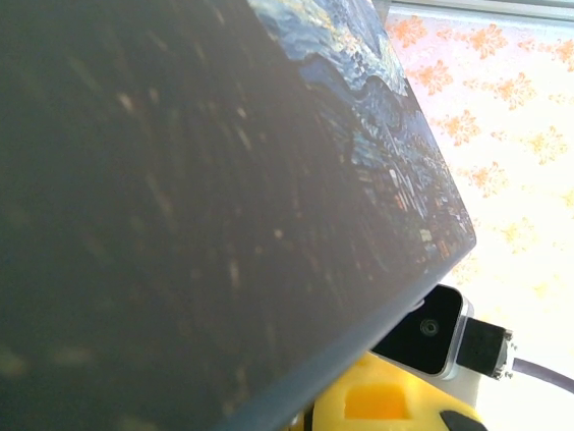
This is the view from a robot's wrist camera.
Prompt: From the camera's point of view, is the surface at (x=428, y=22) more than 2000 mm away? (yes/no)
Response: No

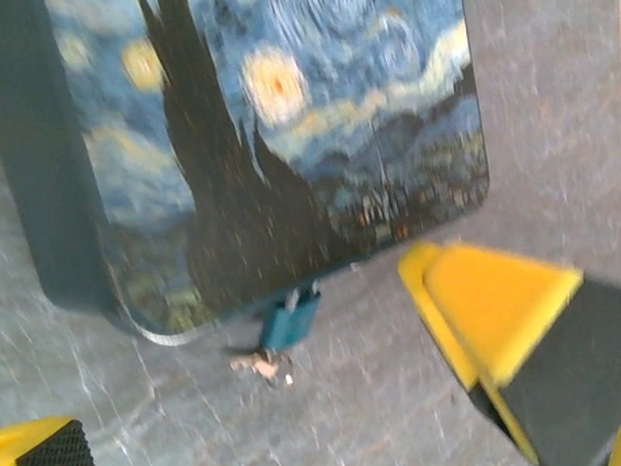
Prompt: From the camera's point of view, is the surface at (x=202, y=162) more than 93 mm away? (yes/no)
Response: Yes

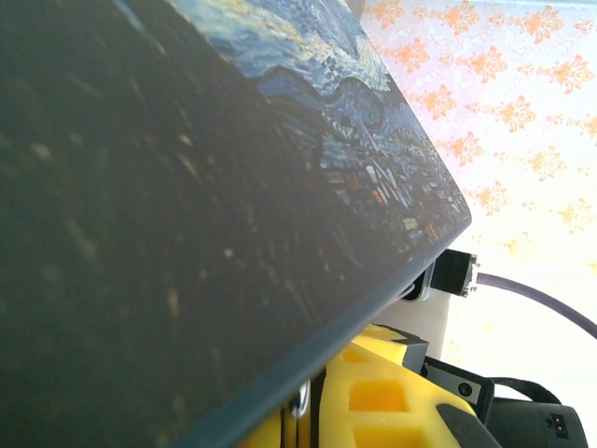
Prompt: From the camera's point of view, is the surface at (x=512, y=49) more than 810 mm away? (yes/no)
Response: No

